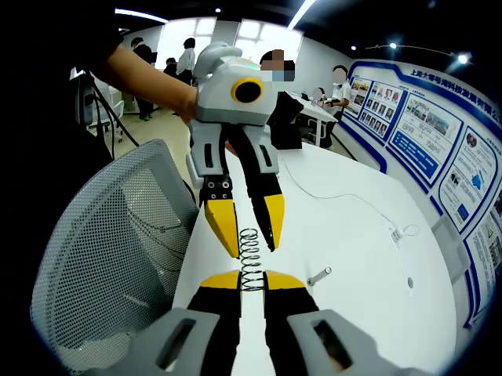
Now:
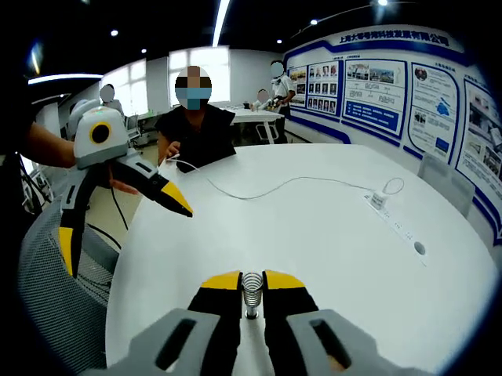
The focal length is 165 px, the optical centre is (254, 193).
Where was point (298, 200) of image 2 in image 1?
[347, 212]
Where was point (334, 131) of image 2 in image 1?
[376, 153]
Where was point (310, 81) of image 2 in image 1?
[370, 97]
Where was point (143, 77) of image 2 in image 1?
[209, 34]
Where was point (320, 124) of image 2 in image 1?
[365, 140]
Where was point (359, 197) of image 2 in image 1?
[385, 226]
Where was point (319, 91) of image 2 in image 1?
[376, 110]
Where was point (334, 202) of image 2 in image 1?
[369, 224]
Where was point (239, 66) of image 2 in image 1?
[307, 56]
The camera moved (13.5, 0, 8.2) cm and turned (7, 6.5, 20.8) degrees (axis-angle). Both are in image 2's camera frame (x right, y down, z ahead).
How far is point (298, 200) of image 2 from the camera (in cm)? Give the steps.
Same point in image 1: (347, 212)
Lens distortion: too large to triangulate
Estimated depth ~ 37.2 cm
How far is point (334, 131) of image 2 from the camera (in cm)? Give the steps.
Same point in image 1: (376, 153)
Lens distortion: too large to triangulate
Estimated depth ~ 263.6 cm
